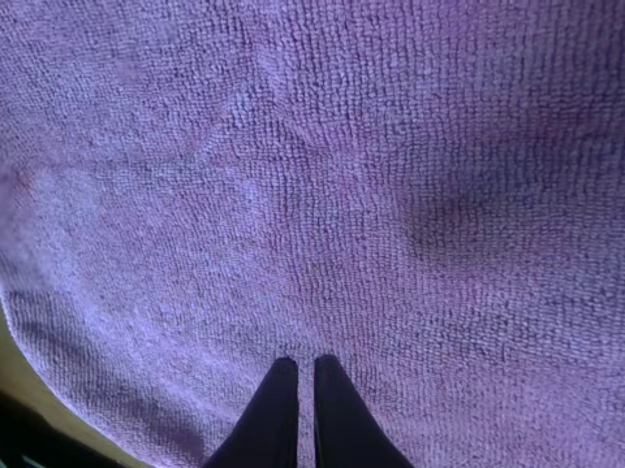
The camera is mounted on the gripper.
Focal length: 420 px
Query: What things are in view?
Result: A purple cloth and dark gripper fingers.
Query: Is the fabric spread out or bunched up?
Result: It is mostly spread out, with a few soft wrinkles.
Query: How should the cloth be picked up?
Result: Pinch a raised fold or an edge of the fabric between the jaws and lift gently.
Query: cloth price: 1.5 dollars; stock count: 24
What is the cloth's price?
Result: 1.5 dollars
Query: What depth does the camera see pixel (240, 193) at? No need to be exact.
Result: 14 cm
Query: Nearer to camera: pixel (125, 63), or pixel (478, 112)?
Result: Pixel (478, 112)
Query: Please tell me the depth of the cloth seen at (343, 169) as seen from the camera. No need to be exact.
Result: 12 cm
